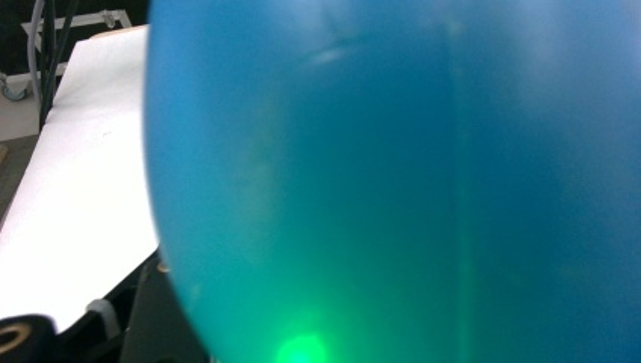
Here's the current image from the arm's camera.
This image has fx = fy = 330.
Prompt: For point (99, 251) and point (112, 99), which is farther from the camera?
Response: point (112, 99)

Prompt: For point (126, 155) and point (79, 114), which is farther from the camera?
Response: point (79, 114)

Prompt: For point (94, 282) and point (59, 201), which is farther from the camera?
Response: point (59, 201)

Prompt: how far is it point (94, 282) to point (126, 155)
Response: 12.0 centimeters

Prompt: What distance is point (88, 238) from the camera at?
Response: 21.4 centimeters

